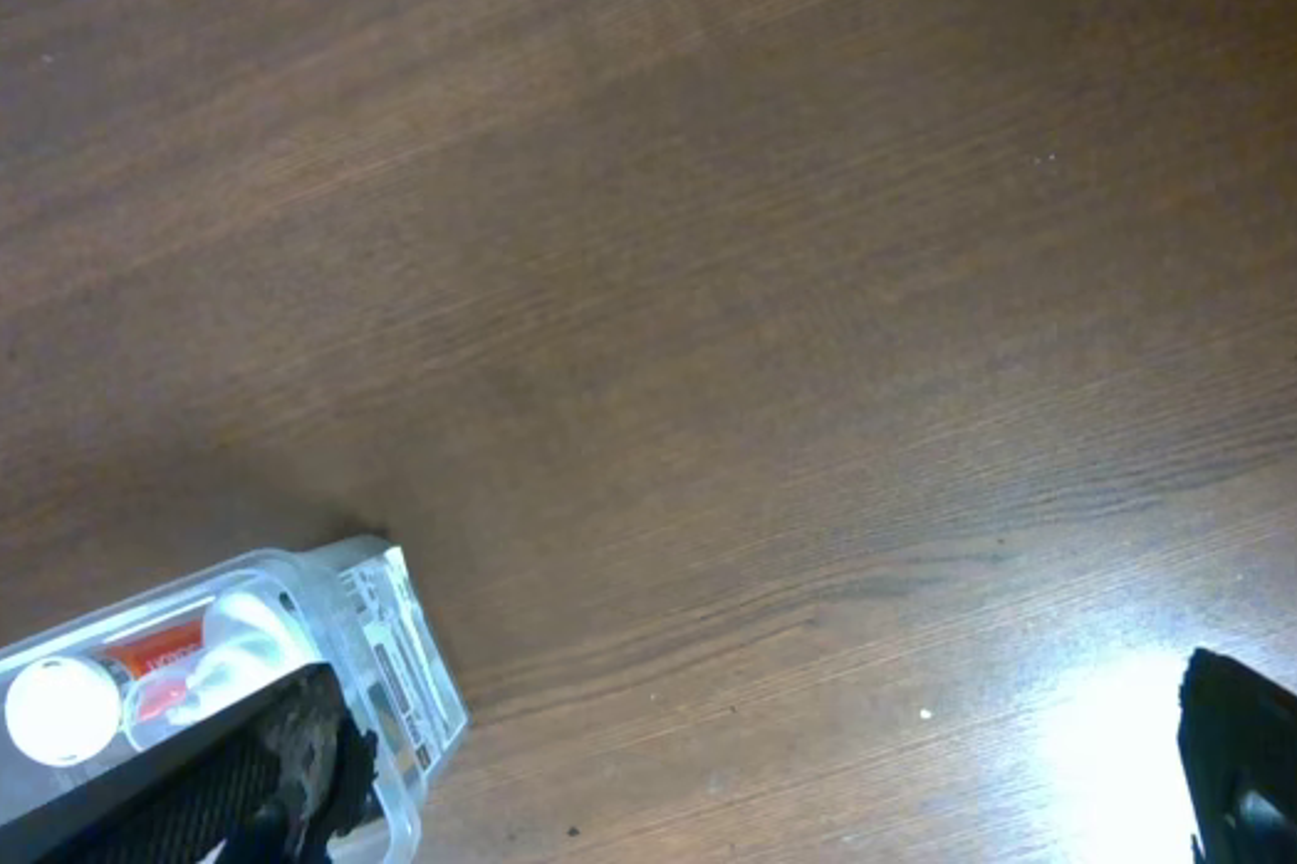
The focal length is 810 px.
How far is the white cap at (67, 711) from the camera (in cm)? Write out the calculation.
Actual span ≈ 3.6 cm
Edge pixels: (6, 711), (120, 711)
Apparent span = 120 - 6 = 114 px
Depth = focal length × actual span / apparent span = 810 × 3.6 / 114 = 25.6 cm
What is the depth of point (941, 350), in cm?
37.8
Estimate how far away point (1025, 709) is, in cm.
38.6
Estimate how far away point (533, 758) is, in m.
0.394
